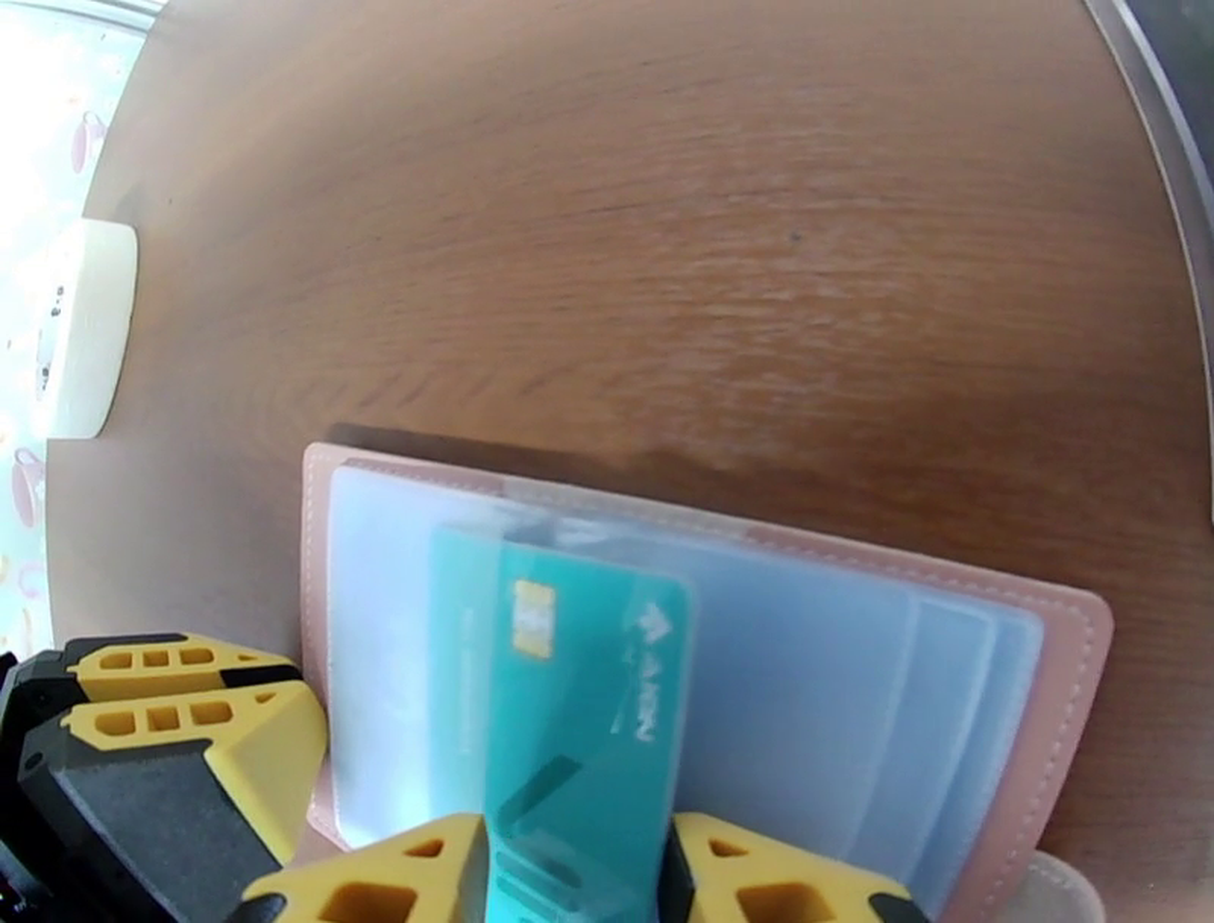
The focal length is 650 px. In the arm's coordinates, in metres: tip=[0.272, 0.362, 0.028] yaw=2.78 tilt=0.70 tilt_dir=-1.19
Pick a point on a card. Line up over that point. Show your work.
Card: at (586, 683)
Spot straight below the gripper: (612, 820)
Offset right in the image ≈ -0.002 m
Offset up in the image ≈ 0.024 m
Image right, in the arm's axes = (cos(yaw), sin(yaw)) = (cos(2.78), sin(2.78)) = (-0.935, 0.354)
Image up, in the arm's axes = (-sin(yaw), cos(yaw)) = (-0.354, -0.935)
Move = offset right * image right + offset up * image up = -0.002 * (-0.935, 0.354) + 0.024 * (-0.354, -0.935) = (-0.007, -0.023) m
Goal = tip + move = (0.272, 0.362) + (-0.007, -0.023) = (0.265, 0.339) m
Length of the move = sqrt((-0.007)^2 + (-0.023)^2) = 0.024 m
Lined up before the move (within 0.02 m)? 0.024 >= 0.02, so no
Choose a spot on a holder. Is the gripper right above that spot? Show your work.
Holder: at (1070, 639)
Spot straight below the gripper: (612, 820)
Offset right in the image ≈ 0.067 m
Offset up in the image ≈ 0.029 m
Image right, in the arm's axes = (cos(yaw), sin(yaw)) = (cos(2.78), sin(2.78)) = (-0.935, 0.354)
Image up, in the arm's axes = (-sin(yaw), cos(yaw)) = (-0.354, -0.935)
Move = offset right * image right + offset up * image up = 0.067 * (-0.935, 0.354) + 0.029 * (-0.354, -0.935) = (-0.073, -0.003) m
Goal = tip + move = (0.272, 0.362) + (-0.073, -0.003) = (0.199, 0.359) m
Length of the move = sqrt((-0.073)^2 + (-0.003)^2) = 0.073 m
Lined up (within 0.02 m)? 0.073 >= 0.02, so no
